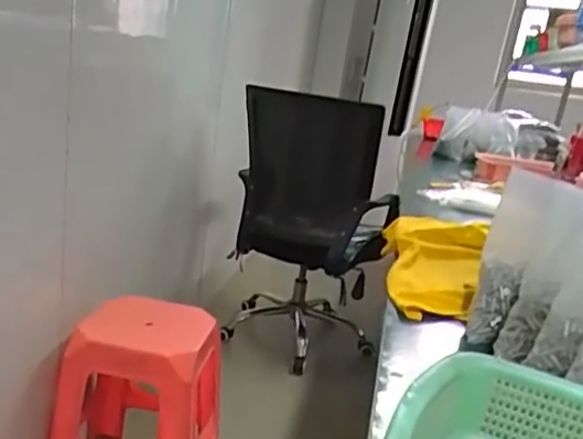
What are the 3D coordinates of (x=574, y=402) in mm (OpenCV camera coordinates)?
(228, 148, 535)

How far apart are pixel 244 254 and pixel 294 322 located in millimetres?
334

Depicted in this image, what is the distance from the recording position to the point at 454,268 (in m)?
1.184

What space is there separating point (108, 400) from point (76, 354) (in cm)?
42.8

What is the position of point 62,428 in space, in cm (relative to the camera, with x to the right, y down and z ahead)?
(-51.4, 46.8, 137.1)

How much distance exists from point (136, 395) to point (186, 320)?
368mm

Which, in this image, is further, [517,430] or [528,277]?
[528,277]

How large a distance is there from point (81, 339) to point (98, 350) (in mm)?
45

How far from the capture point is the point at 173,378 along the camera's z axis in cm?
130.1

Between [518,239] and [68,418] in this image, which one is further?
[68,418]

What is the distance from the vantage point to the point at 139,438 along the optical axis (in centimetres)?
170.9

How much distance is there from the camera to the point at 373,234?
223.9 centimetres

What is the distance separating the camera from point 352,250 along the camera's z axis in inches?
86.43

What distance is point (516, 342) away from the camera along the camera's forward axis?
0.769 m

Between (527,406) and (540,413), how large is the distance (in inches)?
0.44

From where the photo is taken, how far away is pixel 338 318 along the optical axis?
8.502ft

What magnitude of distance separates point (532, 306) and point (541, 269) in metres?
0.046

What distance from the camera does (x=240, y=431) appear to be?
6.090 feet

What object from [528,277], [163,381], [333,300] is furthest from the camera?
[333,300]

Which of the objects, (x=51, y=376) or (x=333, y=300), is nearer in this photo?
(x=51, y=376)

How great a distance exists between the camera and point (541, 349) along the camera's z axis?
68.5cm

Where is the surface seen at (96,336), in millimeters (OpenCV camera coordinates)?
(-423, 253, 1346)

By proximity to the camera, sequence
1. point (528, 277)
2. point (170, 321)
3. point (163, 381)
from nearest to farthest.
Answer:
1. point (528, 277)
2. point (163, 381)
3. point (170, 321)
